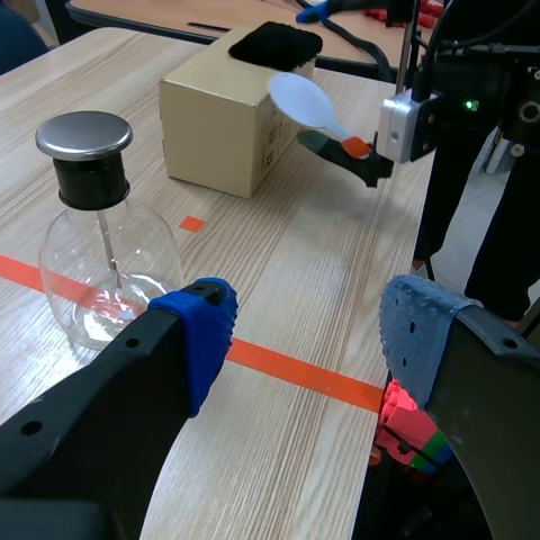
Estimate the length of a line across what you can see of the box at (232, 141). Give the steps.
Physical size ≈ 13.6 cm
Edge pixels: (188, 60), (257, 185)
Size in the image = sqrt((257 - 188)^2 + (185 - 60)^2) = 143 px
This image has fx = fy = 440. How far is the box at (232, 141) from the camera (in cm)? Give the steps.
Distance from the camera = focal length * physical size / size in the image = 440 * 13.6 / 143 = 41.8 cm
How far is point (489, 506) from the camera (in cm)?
9.9
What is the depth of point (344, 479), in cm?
27.0
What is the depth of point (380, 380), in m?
0.320
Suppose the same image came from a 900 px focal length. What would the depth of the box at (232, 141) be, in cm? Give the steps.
Distance from the camera = focal length * physical size / size in the image = 900 * 13.6 / 143 = 85.6 cm
